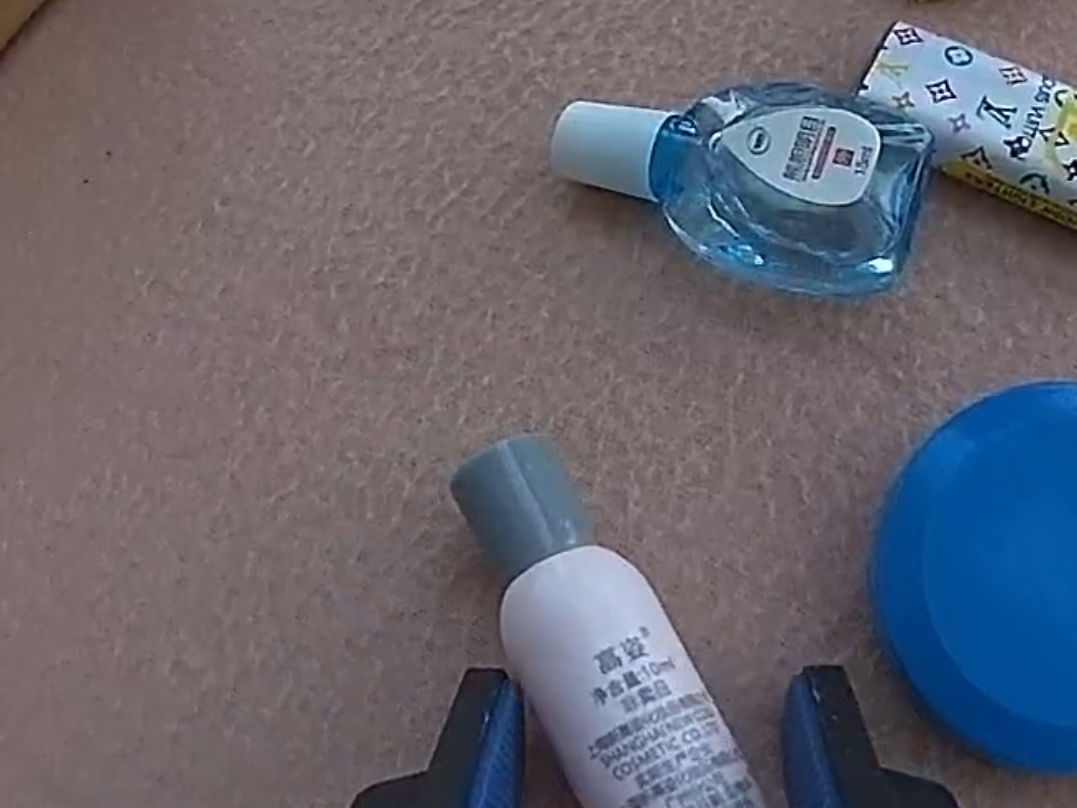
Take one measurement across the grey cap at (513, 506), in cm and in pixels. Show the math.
Actual size ~ 1.4 cm
Opposite edges: (472, 528), (569, 479)
Size in the image = sqrt((569 - 472)**2 + (528 - 479)**2) = 109 px
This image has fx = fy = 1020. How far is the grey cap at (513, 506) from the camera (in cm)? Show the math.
Depth = focal length * actual size / size in the image = 1020 * 1.4 / 109 = 13.1 cm
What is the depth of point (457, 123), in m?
0.17
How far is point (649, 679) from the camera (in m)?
0.11
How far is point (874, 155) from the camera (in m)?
0.13
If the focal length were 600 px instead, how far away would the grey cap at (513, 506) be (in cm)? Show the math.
Depth = focal length * actual size / size in the image = 600 * 1.4 / 109 = 7.7 cm
